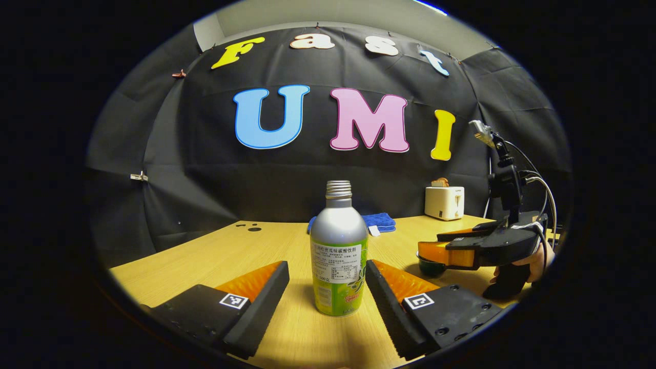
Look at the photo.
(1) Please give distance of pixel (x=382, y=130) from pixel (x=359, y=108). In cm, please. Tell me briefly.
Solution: A string stretched from pixel (x=382, y=130) to pixel (x=359, y=108) would measure 12.7 centimetres.
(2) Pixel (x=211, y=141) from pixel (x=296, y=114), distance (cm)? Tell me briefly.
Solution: The straight-line distance between pixel (x=211, y=141) and pixel (x=296, y=114) is 35.7 centimetres.
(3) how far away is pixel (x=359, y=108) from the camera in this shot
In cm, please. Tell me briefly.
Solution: The distance from the camera to pixel (x=359, y=108) is 52.7 centimetres.
